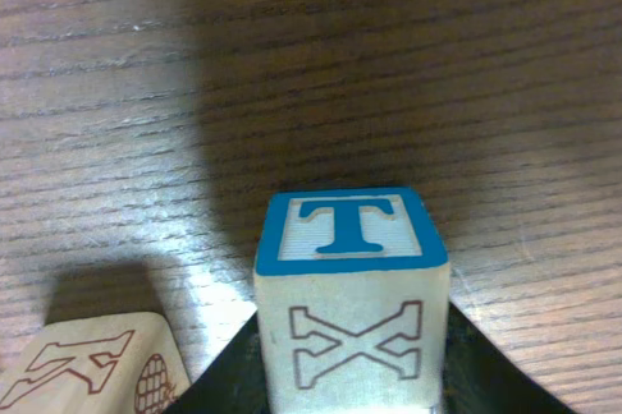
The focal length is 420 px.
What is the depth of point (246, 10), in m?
0.07
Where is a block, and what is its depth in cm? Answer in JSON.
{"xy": [351, 258], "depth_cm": 6.7}
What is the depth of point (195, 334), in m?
0.10
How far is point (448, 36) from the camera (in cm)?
7.8
